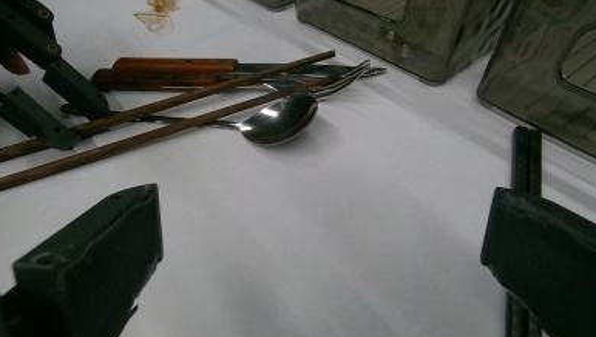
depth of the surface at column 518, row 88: 19 centimetres.
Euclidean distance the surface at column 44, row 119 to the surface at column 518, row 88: 27 centimetres.
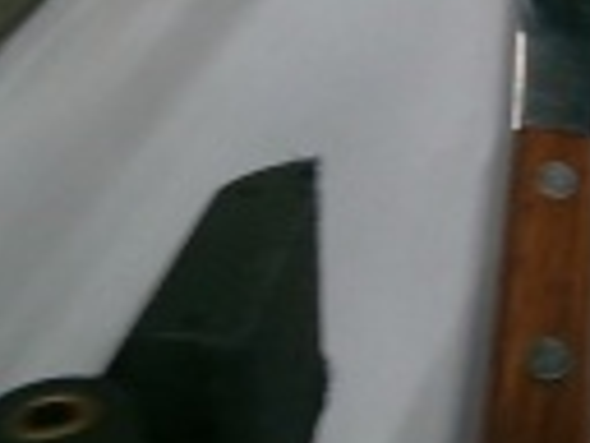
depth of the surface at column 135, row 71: 16 centimetres.
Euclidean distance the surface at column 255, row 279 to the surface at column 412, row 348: 6 centimetres.
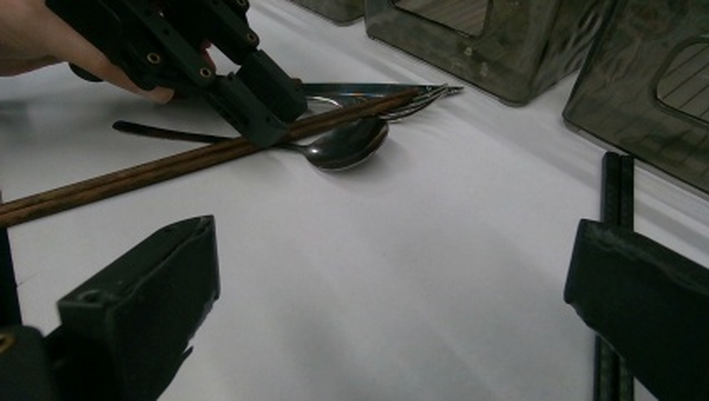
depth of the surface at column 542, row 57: 20 centimetres.
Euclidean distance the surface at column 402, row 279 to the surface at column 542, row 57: 15 centimetres.
